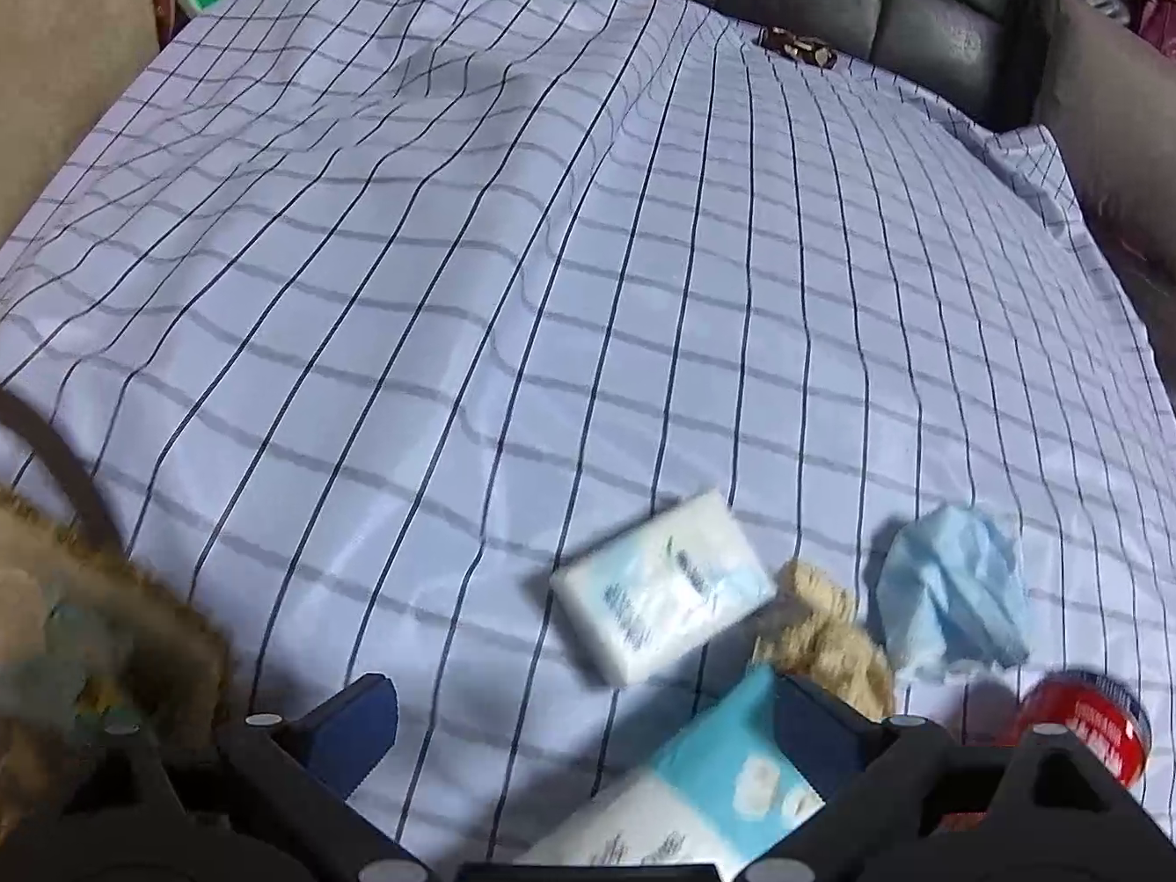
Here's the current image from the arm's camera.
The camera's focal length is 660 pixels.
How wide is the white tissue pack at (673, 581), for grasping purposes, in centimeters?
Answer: Something like 5.0 centimeters.
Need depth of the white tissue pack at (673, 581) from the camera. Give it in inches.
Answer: About 9.6 inches.
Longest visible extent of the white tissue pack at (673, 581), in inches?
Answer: Somewhere around 2.9 inches.
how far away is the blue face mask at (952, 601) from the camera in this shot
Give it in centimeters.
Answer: Approximately 26.0 centimeters.
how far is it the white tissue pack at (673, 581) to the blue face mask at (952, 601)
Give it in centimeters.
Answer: It's about 13.2 centimeters.
